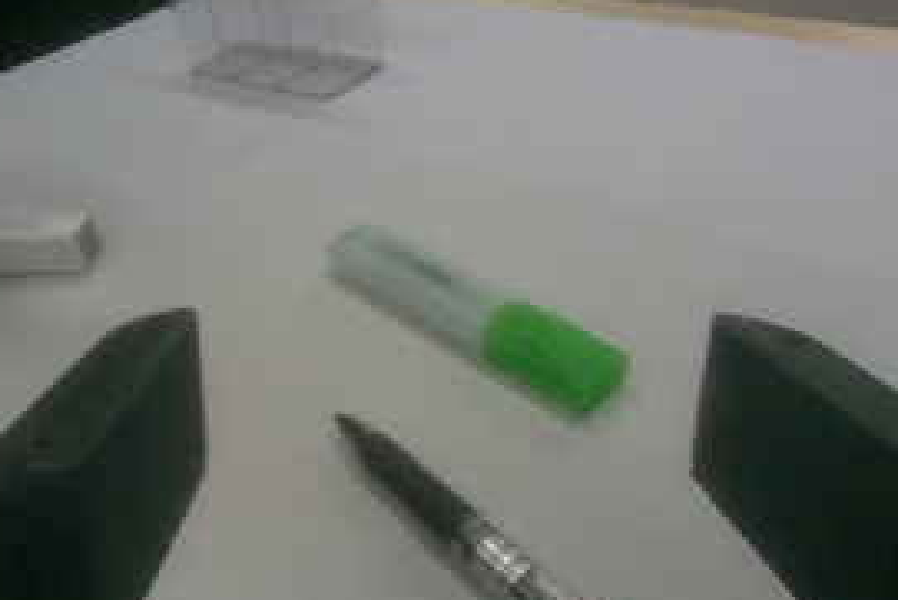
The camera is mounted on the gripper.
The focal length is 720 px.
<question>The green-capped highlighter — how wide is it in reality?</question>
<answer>0.9 in.</answer>
